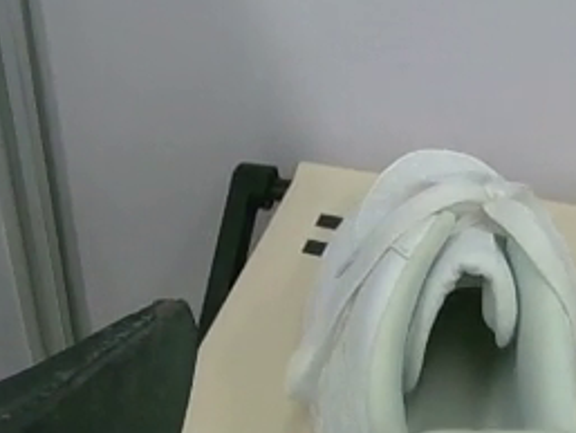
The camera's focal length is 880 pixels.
[request] Need depth of pixel (429, 137) from the camera.
[reply] 49.4 centimetres
[request] I want to know how far pixel (279, 104) is from the camera.
[reply] 51.2 centimetres
[request] Kindly provide the distance between pixel (574, 182) and pixel (79, 113).
[reply] 30.0 centimetres
[request] What distance is pixel (574, 182) from the camera at?
[reply] 48.1 centimetres
[request] Is pixel (182, 180) less than 40 centimetres away from where the picture was taken? Write 1 for yes and 0 for no.
[reply] 0
[request] Estimate how far from the lens pixel (79, 113) is.
[reply] 55.8 centimetres
[request] Which is nearer to us in this shot, pixel (474, 72) or pixel (344, 245)?
[reply] Pixel (344, 245)
